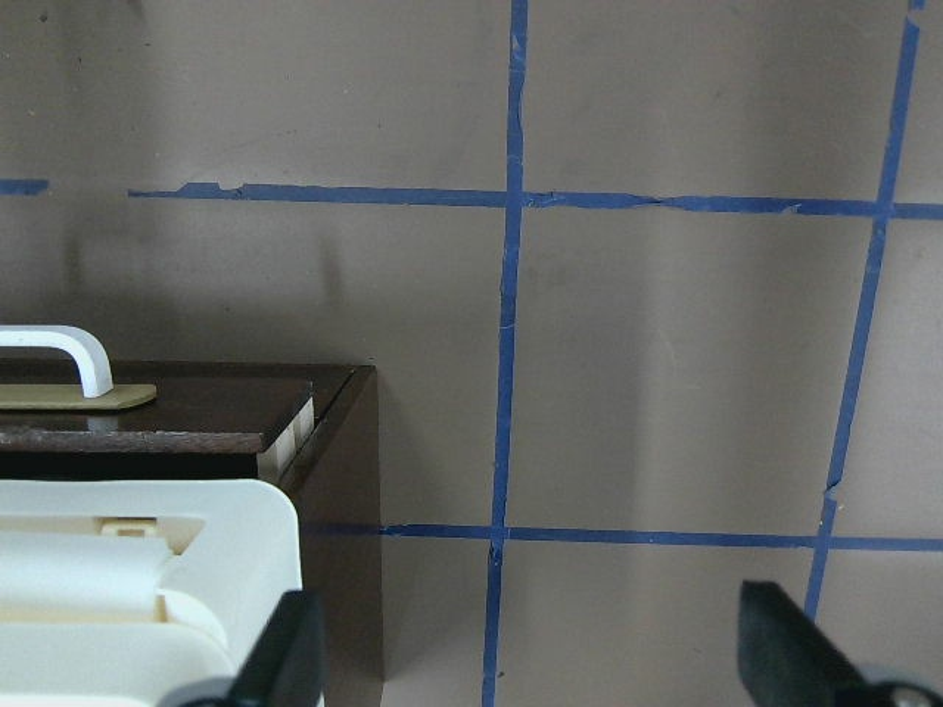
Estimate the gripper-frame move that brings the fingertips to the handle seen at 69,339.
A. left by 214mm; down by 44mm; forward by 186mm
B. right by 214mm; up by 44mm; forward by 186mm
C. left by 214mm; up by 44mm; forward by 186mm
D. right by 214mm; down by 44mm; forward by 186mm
C
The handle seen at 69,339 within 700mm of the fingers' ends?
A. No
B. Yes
B
